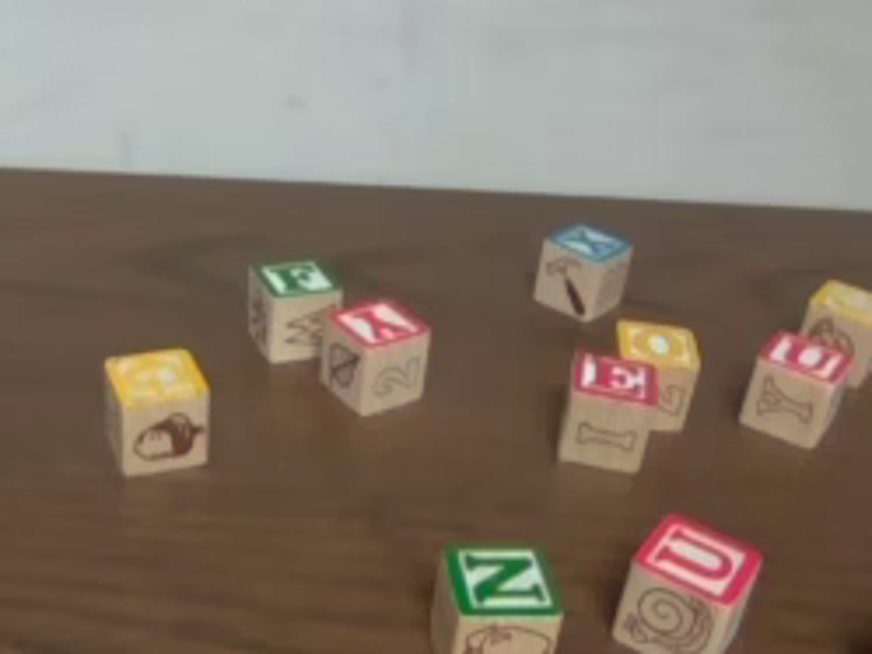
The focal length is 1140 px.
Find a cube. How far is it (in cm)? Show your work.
Pixel: (691, 575)
Edge pixels: (632, 572), (740, 621)
Apparent span = √((740 - 632)² + (621 - 572)²) = 119 px
Physical span ≈ 3.2 cm
Depth = focal length · physical span / apparent span = 1140 · 3.2 / 119 = 30.7 cm
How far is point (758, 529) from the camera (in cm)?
38.9
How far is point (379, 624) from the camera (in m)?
0.339
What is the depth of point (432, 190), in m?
0.617
